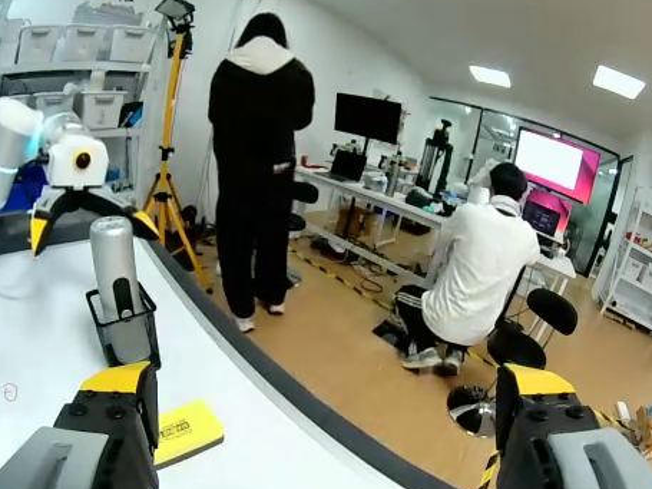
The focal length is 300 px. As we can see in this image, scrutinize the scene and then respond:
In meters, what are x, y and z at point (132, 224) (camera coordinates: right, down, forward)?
(-0.244, -0.024, 0.324)

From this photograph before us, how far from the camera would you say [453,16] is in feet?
8.13

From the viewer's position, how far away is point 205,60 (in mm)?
2194

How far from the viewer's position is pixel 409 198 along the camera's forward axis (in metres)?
1.92

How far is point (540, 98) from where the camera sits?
3.70 metres

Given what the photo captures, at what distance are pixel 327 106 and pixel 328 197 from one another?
46.84 inches

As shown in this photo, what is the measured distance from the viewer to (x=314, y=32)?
2.93 m

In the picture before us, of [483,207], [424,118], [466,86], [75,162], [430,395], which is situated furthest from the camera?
[424,118]

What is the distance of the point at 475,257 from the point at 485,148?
4.85 meters

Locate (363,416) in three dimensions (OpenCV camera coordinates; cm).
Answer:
(16.8, 78.0, 120.6)

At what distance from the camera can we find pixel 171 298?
472 mm

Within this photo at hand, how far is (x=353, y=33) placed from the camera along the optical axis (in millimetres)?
3374

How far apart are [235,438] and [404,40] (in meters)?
4.77

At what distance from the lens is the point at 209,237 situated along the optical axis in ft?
8.58

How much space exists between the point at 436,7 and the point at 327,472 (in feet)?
12.39

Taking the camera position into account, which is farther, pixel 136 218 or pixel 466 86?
pixel 466 86

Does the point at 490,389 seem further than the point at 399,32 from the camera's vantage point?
No

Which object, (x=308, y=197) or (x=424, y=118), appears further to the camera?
(x=424, y=118)

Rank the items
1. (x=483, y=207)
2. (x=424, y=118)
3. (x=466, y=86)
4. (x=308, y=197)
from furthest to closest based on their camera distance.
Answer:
(x=424, y=118)
(x=466, y=86)
(x=308, y=197)
(x=483, y=207)

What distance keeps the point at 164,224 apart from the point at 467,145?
5406 millimetres

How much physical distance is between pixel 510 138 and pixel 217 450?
19.834 feet

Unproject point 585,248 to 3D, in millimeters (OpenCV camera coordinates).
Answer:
(4801, 107, 4068)

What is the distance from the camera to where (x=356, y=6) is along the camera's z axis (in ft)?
9.36
